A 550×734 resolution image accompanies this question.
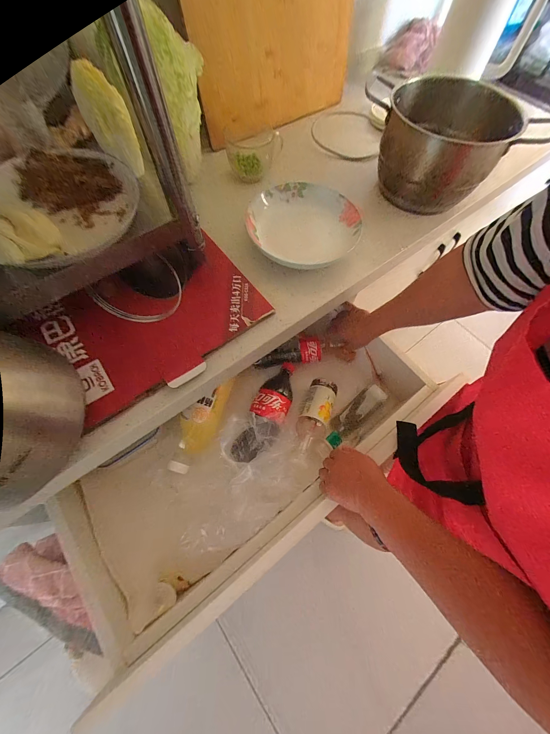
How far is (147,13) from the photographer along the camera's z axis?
0.367 metres

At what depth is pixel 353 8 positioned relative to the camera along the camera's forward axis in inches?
25.14

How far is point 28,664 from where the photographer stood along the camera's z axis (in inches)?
31.82

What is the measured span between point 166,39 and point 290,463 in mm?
693

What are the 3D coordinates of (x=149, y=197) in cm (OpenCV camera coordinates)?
(-20.5, -27.9, 43.9)

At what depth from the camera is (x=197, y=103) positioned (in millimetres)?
486

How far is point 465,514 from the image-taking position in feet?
1.145

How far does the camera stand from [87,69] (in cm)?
30.2

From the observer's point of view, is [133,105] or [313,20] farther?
[313,20]

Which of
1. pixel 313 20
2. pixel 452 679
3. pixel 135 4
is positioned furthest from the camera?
pixel 452 679

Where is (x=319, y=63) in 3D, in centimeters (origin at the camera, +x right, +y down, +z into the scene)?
(11.4, -78.0, 68.7)

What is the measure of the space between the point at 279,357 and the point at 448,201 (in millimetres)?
450

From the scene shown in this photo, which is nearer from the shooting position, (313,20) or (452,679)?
(313,20)

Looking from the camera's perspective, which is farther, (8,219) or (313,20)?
(313,20)

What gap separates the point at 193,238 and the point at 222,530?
1.528 ft

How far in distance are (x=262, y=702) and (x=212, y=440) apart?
920 millimetres

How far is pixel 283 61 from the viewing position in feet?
1.919

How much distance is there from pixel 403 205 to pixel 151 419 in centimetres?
62.3

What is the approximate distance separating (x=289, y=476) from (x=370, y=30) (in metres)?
1.204

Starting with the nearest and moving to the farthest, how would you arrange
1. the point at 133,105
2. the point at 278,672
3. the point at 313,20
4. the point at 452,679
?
the point at 133,105, the point at 313,20, the point at 452,679, the point at 278,672

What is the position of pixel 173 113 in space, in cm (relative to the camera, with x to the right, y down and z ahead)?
(-16.5, -41.1, 43.5)

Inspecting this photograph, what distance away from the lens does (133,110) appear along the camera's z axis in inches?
12.99

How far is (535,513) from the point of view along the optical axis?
18.4cm
